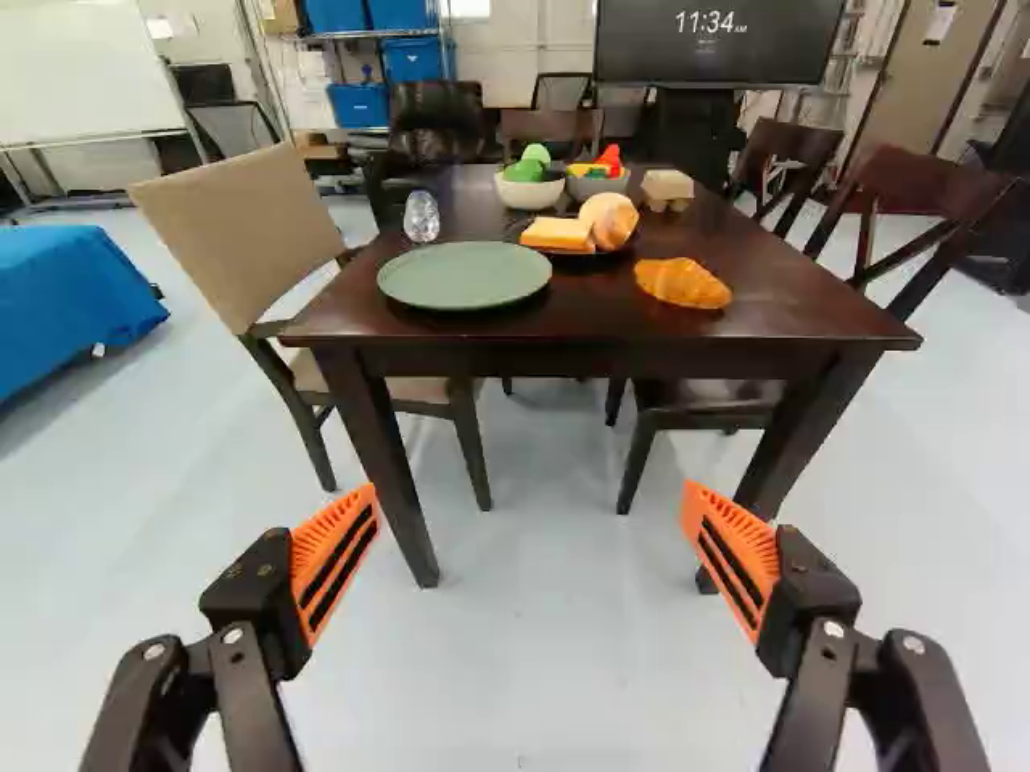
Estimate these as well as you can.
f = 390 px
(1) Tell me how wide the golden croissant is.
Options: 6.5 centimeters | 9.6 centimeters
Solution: 6.5 centimeters
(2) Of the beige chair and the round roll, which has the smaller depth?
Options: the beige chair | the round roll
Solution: the round roll
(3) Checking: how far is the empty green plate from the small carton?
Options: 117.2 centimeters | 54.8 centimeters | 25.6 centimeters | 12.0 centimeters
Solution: 54.8 centimeters
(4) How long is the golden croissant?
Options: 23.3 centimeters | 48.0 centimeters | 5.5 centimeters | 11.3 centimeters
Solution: 11.3 centimeters
